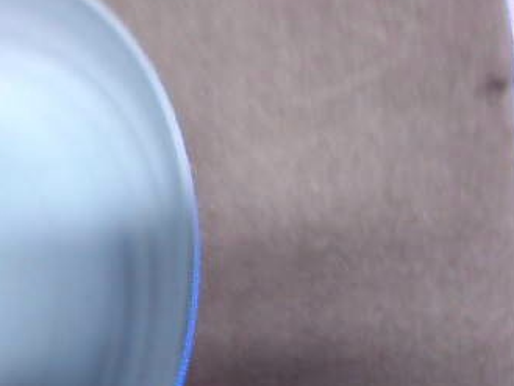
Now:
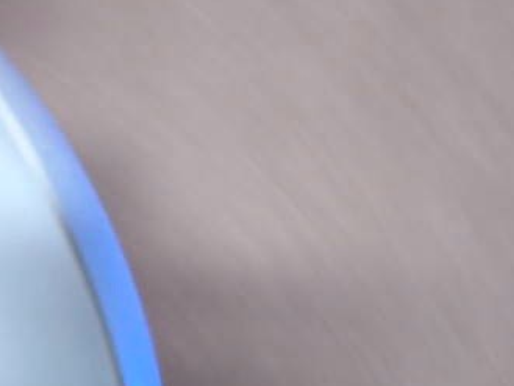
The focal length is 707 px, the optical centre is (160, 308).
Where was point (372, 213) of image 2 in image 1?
[305, 129]
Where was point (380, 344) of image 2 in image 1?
[331, 247]
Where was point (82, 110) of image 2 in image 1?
hidden
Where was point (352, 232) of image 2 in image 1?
[290, 150]
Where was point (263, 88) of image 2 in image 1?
[189, 34]
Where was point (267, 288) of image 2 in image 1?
[223, 218]
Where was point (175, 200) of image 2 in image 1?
hidden
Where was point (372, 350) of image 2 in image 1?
[325, 255]
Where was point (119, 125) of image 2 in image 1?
hidden
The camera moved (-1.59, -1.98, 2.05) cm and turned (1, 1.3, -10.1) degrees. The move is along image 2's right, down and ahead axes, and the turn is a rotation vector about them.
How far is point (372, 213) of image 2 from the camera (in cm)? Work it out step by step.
Match in image 1: (305, 129)
Lens distortion: small
Without the rotation = (305, 129) rotated by (-1, -1.3, 10.1) degrees = (316, 169)
Shift in x = 316 − 372 = -56 px
Pixels from centre = 316 − 160 = 156 px
Depth = (focal length × move right − pixels from centre × move ahead) / shift = (707 × (-1.59) − 156 × 2.05) / (-56) = (-1124.13 − 319.8) / (-56) = -1443.93 / (-56) = 25.8 cm
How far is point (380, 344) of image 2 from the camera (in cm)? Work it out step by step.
Match in image 1: (331, 247)
Lens distortion: small
Without the rotation = (331, 247) rotated by (-1, -1.3, 10.1) degrees = (321, 289)
Shift in x = 321 − 380 = -59 px
Pixels from centre = 321 − 160 = 161 px
Depth = (focal length × move right − pixels from centre × move ahead) / shift = (707 × (-1.59) − 161 × 2.05) / (-59) = (-1124.13 − 330.05) / (-59) = -1454.18 / (-59) = 24.6 cm
